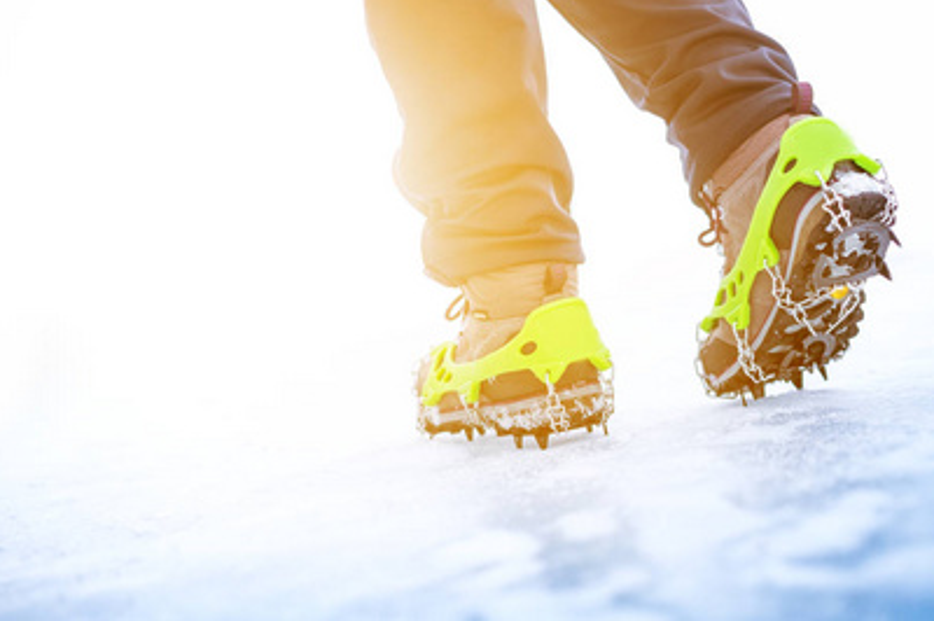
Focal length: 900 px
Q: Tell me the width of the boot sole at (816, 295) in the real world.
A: Roughly 8.9 cm.
